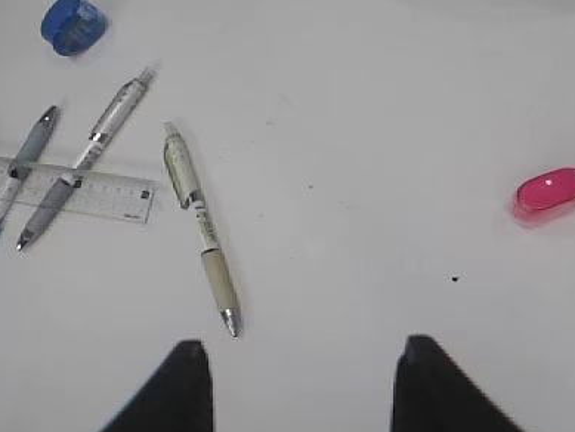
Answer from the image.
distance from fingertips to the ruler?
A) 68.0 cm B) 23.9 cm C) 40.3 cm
C) 40.3 cm
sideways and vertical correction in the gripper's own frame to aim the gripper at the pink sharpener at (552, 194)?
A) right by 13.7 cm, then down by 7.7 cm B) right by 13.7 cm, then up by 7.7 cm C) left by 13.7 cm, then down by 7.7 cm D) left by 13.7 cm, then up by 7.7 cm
A) right by 13.7 cm, then down by 7.7 cm
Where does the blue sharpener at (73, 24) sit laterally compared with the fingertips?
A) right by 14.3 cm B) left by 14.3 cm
B) left by 14.3 cm
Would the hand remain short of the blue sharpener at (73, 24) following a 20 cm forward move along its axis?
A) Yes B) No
A) Yes
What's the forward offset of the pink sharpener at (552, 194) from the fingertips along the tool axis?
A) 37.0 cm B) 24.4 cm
B) 24.4 cm
